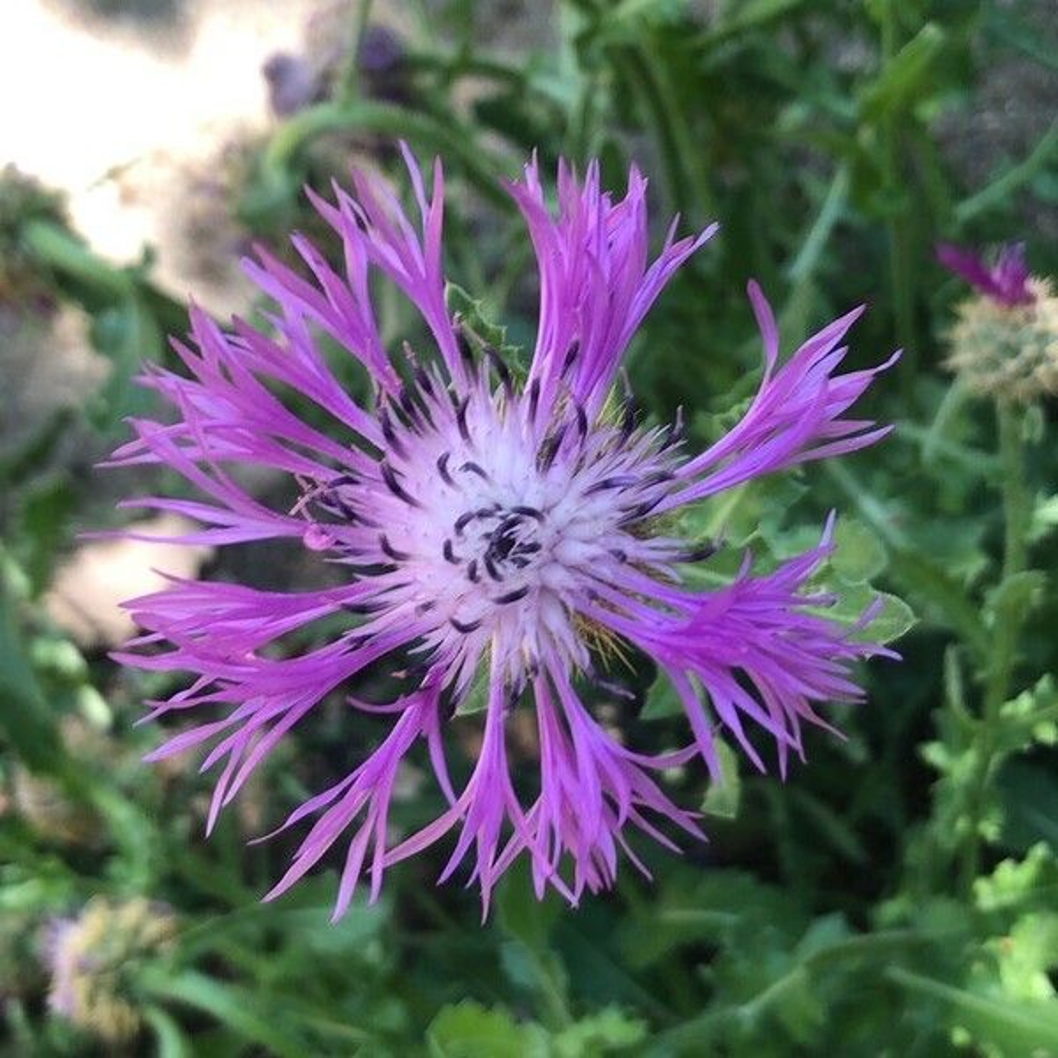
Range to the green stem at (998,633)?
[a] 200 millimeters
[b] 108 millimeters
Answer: [a] 200 millimeters
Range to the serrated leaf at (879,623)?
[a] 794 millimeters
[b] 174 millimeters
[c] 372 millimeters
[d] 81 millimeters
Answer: [b] 174 millimeters
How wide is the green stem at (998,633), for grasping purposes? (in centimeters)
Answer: 0.2 centimeters
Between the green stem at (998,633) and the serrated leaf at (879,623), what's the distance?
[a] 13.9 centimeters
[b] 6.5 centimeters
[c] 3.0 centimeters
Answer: [c] 3.0 centimeters
